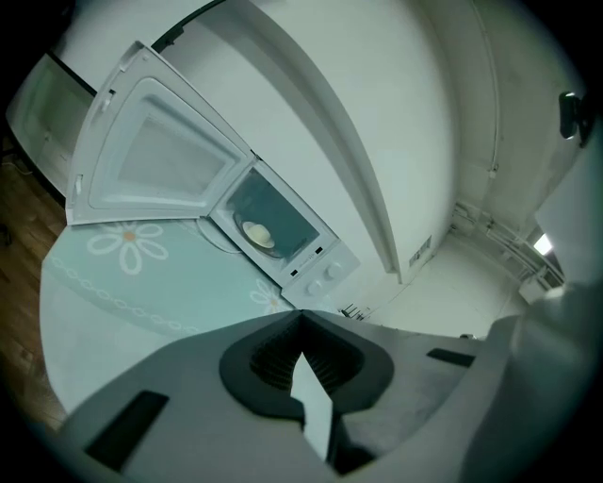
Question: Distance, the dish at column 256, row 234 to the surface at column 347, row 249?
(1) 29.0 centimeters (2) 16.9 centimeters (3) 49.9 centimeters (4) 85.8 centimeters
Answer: 1

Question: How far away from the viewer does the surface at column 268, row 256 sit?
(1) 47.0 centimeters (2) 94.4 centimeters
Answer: 1

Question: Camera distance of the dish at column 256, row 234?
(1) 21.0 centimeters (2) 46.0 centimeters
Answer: 2

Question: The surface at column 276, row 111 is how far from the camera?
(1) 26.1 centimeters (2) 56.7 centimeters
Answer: 2

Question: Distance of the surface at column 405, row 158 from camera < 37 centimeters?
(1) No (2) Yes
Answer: 1

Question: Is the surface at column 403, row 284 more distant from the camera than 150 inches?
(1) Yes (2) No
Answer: 2

